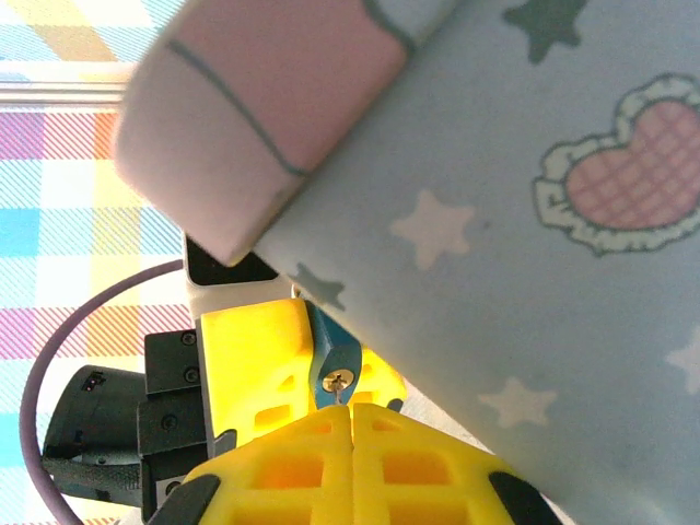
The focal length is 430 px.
deeper object, point (160, 462) vs point (127, 225):
point (127, 225)
range delta point (103, 149) minus point (677, 354) (centimeters):
72.0
distance between point (127, 225) and point (95, 173) (centimeters):
11.3
